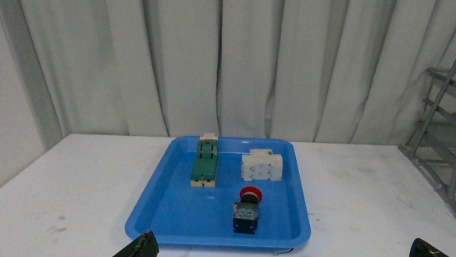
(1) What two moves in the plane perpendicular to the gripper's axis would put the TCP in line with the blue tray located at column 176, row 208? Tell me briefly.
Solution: You'd move 12.9 cm to the left and 24.5 cm down.
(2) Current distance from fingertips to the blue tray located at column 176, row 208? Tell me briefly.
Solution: Around 43.8 cm, I'd say.
